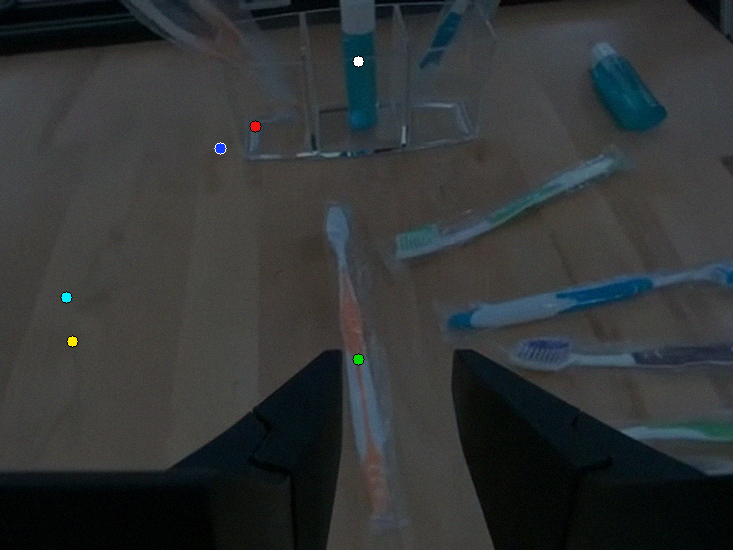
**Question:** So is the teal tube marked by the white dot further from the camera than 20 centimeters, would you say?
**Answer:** Yes

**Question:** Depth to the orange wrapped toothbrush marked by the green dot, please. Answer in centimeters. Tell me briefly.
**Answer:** Approximately 26.5 centimeters.

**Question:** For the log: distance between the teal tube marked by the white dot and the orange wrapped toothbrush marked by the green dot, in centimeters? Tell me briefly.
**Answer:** Around 20.9 centimeters, point to point.

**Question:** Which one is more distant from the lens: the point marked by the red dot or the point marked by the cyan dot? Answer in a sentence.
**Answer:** I think the point marked by the red dot.

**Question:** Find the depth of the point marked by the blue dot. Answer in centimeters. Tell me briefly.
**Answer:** About 38.0 centimeters from the camera.

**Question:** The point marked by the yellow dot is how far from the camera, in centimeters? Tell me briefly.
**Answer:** About 28.1 centimeters from the camera.

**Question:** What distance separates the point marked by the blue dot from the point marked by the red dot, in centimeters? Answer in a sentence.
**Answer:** My estimate is 3.6 centimeters.

